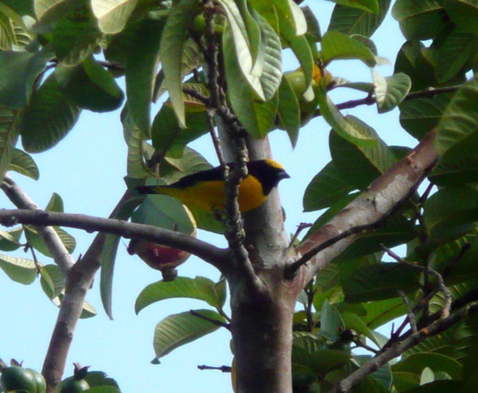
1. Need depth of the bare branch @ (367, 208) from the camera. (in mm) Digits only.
646
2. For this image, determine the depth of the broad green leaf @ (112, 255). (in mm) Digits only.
653
